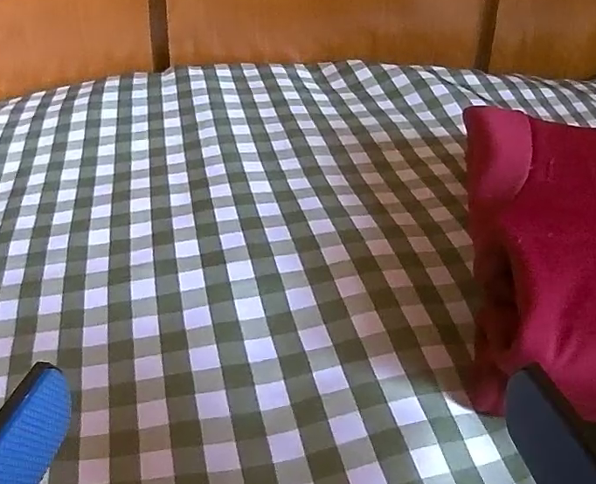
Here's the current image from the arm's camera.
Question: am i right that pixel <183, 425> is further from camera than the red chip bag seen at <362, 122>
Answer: This image doesn't seem to have a red chip bag in it.

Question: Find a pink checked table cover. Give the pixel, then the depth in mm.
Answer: This image doesn't seem to have a pink checked table cover in it.

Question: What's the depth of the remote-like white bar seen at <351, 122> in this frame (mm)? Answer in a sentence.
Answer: I don't see a remote-like white bar.

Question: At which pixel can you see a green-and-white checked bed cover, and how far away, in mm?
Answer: <158, 267>, 327 millimetres

